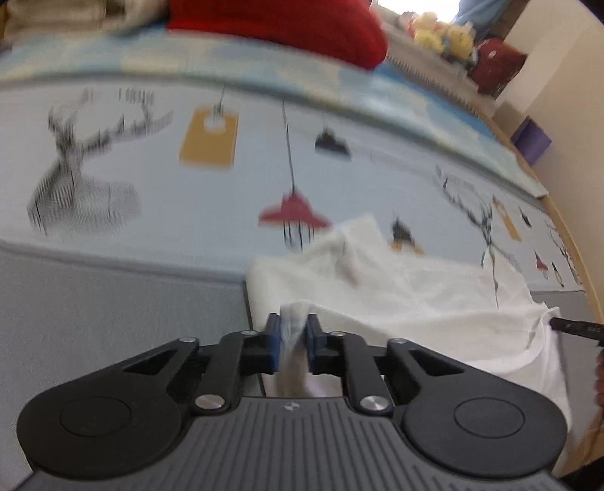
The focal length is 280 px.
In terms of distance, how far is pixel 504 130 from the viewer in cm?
114.0

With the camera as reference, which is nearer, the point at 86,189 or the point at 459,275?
the point at 86,189

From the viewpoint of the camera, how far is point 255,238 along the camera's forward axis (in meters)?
0.246

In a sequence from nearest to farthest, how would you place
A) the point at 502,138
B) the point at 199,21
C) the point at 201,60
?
the point at 201,60 → the point at 199,21 → the point at 502,138

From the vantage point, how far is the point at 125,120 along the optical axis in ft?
0.889

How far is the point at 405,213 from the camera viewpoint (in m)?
0.344

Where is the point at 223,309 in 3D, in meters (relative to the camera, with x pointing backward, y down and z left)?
(-0.202, 0.042, 0.053)

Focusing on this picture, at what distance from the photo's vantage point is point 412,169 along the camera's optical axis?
43.0cm

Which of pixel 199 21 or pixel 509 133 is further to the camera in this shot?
pixel 509 133

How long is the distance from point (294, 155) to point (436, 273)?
22.2 centimetres

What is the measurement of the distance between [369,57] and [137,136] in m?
0.630

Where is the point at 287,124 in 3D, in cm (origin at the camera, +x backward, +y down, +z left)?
(-36.9, -18.2, 1.0)

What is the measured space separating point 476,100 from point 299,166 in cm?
148.2

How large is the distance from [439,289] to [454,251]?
3.47 inches

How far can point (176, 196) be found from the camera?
9.48 inches

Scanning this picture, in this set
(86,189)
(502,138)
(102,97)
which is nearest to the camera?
(86,189)

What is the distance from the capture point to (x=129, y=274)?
188 mm

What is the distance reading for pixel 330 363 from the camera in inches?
3.94

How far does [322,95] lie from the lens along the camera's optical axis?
1.465ft

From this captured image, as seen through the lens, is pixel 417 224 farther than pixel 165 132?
Yes

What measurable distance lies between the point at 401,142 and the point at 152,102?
430mm

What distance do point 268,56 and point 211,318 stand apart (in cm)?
55.7

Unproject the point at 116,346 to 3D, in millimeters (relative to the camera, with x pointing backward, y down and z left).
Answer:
(-157, 64, 122)
